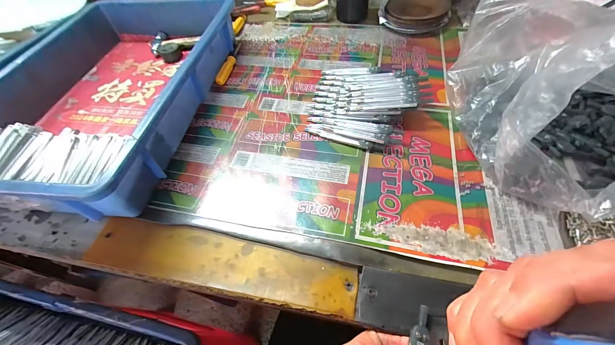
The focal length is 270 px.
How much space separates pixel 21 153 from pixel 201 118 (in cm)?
22.3

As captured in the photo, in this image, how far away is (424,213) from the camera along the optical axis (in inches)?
11.50

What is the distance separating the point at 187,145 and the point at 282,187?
15.3 cm

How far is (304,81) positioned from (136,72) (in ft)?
1.020

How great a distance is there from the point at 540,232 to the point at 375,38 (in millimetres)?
410

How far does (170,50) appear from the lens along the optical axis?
0.495 m

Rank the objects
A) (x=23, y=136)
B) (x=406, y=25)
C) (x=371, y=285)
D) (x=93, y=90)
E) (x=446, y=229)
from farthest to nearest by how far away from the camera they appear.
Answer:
(x=406, y=25), (x=93, y=90), (x=23, y=136), (x=446, y=229), (x=371, y=285)

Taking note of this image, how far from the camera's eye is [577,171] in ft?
1.015

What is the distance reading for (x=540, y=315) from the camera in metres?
0.086

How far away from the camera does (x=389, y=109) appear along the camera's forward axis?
14.18 inches

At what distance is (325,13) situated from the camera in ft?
1.794

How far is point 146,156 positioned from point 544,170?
0.407m

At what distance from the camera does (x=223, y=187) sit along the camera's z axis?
0.331 m

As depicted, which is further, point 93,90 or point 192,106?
point 93,90

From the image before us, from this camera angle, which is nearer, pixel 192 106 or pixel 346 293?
pixel 346 293

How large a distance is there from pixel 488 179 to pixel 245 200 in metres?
0.282

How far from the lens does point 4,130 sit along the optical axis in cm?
34.9

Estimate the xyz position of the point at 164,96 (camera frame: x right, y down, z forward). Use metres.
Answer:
(-0.169, -0.090, 0.318)

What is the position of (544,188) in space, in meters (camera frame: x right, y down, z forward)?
(0.236, 0.016, 0.268)

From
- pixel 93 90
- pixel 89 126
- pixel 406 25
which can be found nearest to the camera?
pixel 89 126

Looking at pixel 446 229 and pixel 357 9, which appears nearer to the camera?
pixel 446 229

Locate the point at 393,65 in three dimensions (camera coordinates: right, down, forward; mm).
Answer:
(145, -181, 455)

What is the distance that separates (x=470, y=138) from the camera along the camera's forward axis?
0.338 meters
